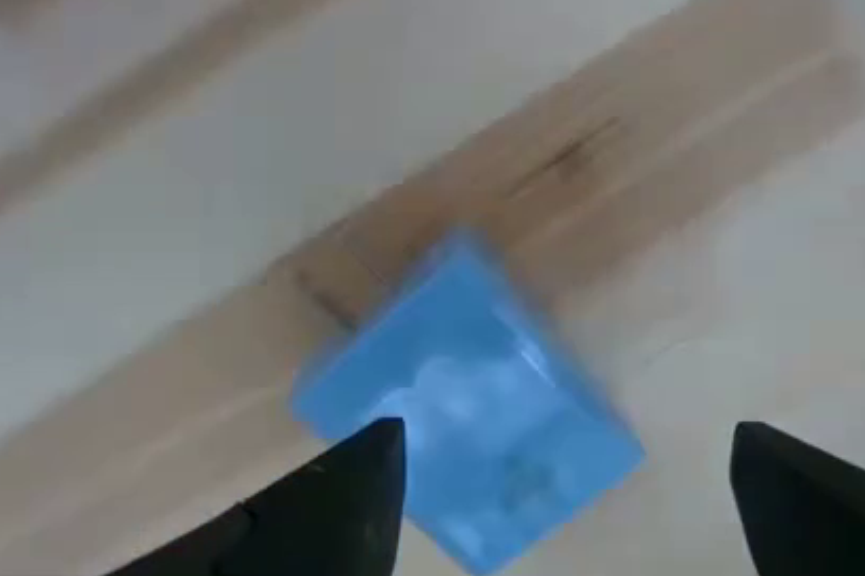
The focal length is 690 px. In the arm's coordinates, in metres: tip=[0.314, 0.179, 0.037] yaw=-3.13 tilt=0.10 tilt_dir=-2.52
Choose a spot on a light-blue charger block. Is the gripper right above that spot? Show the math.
Light-blue charger block: pixel (520, 443)
Where the gripper would land: (551, 397)
Error right in the image ≈ -0.006 m
Error up in the image ≈ -0.009 m
Image right, in the arm's axes = (cos(yaw), sin(yaw)) = (cos(-3.13), sin(-3.13)) = (-1.000, -0.012)
Image up, in the arm's axes = (-sin(yaw), cos(yaw)) = (0.012, -1.000)
Move = error right × image right + error up × image up = -0.006 × (-1.000, -0.012) + (-0.009) × (0.012, -1.000) = (0.006, 0.009) m
New position = tip + move = (0.314, 0.179) + (0.006, 0.009) = (0.320, 0.188) m
Length of the move = √(0.006² + 0.009²) = 0.011 m
Lined up (within 0.02 m)? 0.011 < 0.02, so yes
